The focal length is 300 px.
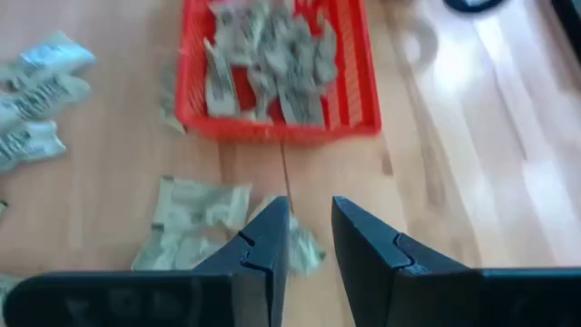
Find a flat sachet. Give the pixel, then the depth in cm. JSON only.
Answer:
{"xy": [195, 213], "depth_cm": 17.9}

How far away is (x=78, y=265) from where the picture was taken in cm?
16.1

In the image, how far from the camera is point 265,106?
198mm

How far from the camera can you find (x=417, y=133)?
9.67 inches

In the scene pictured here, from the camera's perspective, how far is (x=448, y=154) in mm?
247

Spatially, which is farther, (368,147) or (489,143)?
(489,143)

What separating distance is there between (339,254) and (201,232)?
110 millimetres

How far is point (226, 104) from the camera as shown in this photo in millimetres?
198

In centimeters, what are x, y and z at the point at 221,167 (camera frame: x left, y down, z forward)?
(4.4, 0.4, 19.7)

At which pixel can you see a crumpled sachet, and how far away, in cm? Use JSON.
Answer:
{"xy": [304, 250], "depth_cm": 18.7}

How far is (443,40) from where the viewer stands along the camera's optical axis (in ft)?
0.94

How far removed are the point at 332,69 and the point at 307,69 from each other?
1.8 cm

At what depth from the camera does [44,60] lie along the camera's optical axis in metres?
0.18

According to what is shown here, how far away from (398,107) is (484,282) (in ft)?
0.76

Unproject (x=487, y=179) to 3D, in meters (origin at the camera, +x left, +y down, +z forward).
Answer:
(-0.169, 0.015, 0.250)

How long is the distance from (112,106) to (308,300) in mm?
177

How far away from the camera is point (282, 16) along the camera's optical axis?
224 mm

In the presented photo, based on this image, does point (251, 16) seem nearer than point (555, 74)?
Yes

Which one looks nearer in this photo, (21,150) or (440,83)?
(21,150)
